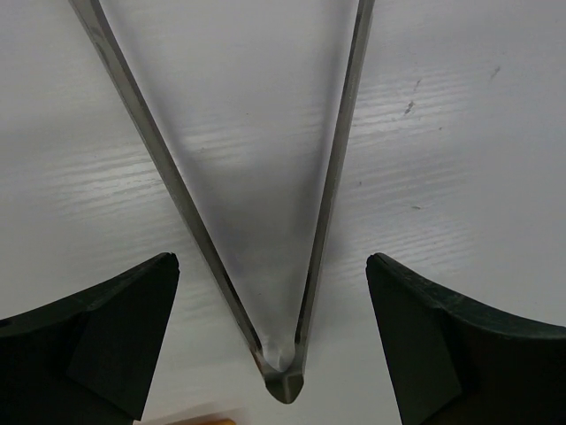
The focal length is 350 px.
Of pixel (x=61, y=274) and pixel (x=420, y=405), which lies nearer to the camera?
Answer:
pixel (x=420, y=405)
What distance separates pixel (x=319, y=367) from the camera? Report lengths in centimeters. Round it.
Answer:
20 centimeters
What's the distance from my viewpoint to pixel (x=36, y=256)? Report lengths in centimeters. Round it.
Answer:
17 centimeters
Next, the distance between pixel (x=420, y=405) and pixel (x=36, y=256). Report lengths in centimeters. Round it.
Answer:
18 centimeters
